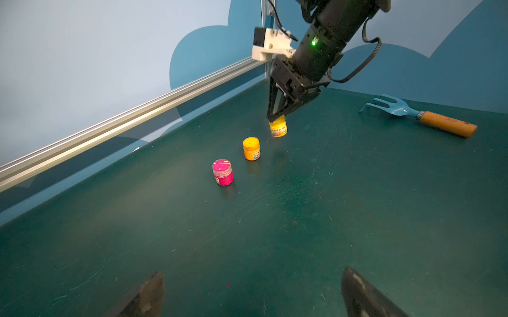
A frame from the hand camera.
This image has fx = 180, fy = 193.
How far is the yellow paint jar @ [277, 126] from the tool's pointing line, up or down, in the wrist camera image? A rough figure will do. up 6 mm
hand lined up w/ the lid @ [251, 142] to within 40 mm? (Y/N) Y
Robot, how far forward along the approach axis is the lid @ [251, 142] from your fingertips? A rough figure will do. 270 mm
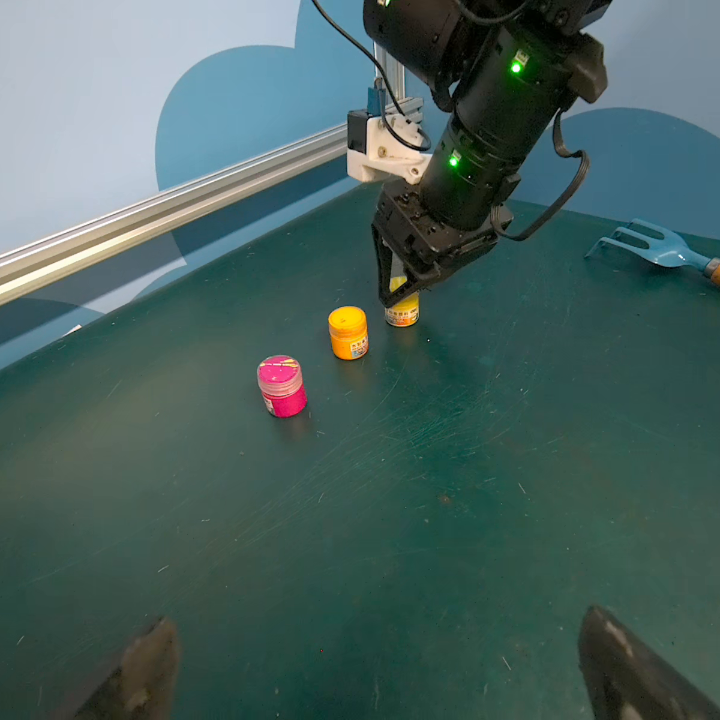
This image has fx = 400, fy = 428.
Robot, how far forward along the approach axis is the yellow jar @ [347, 318] from your fingertips? A rough figure will do. 269 mm
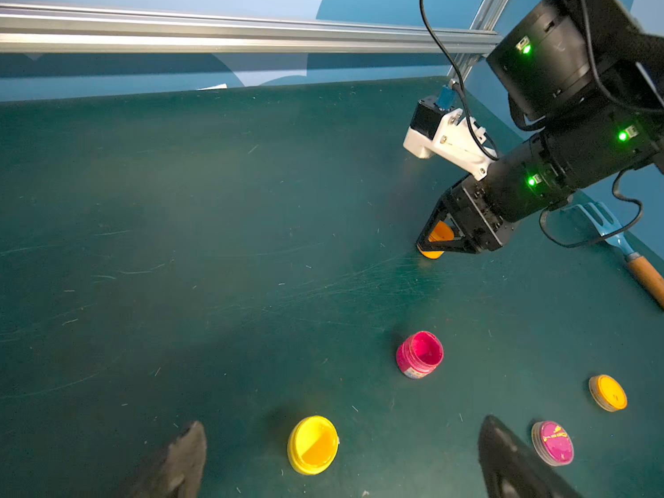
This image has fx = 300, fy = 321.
Robot, how far forward along the approach axis is the orange-yellow lid @ [610, 391] from your fingertips? A rough figure will do. 158 mm
